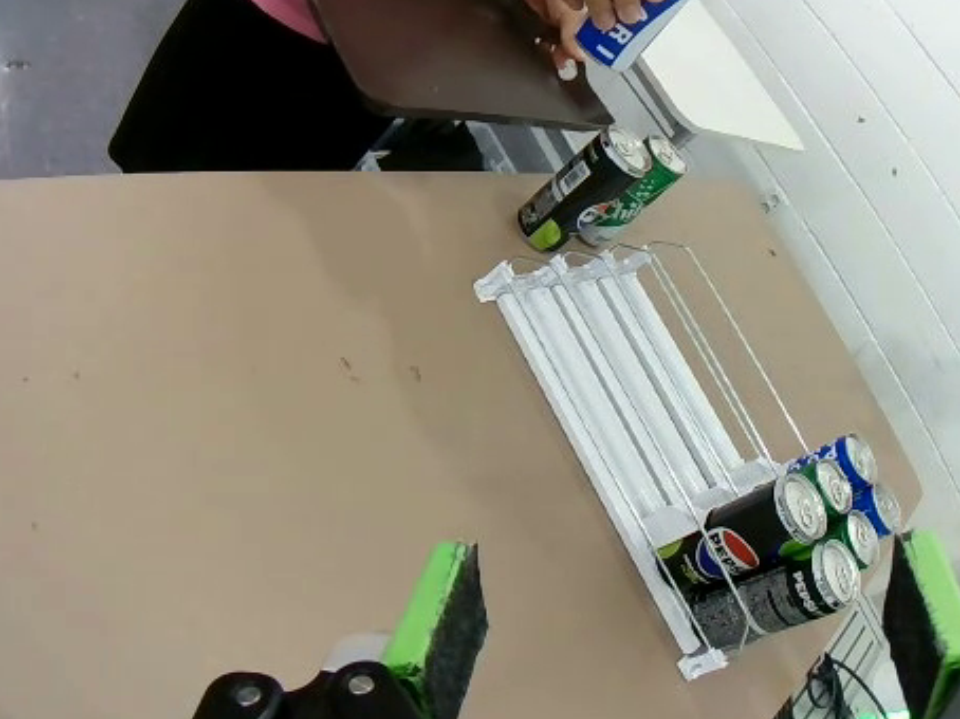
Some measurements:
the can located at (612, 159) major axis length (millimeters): 140
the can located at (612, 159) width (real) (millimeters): 52
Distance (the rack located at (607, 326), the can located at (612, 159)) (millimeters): 161
